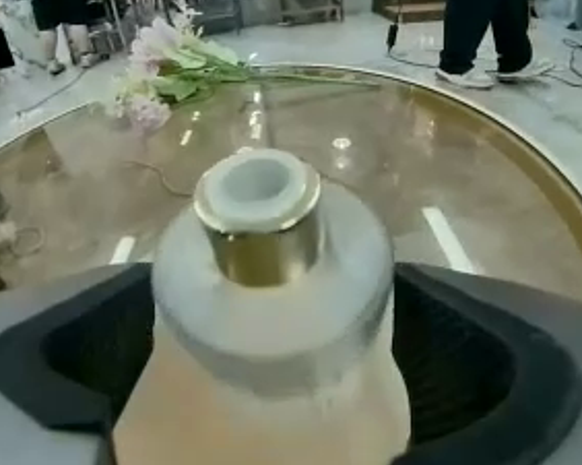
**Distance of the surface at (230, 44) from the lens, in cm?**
206.3 centimeters

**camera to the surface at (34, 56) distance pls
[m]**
2.198 meters

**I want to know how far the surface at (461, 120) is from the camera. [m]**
0.276 meters

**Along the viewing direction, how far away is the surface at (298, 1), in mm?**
2234 millimeters

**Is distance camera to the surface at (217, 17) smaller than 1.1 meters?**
no

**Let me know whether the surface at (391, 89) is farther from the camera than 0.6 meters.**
no

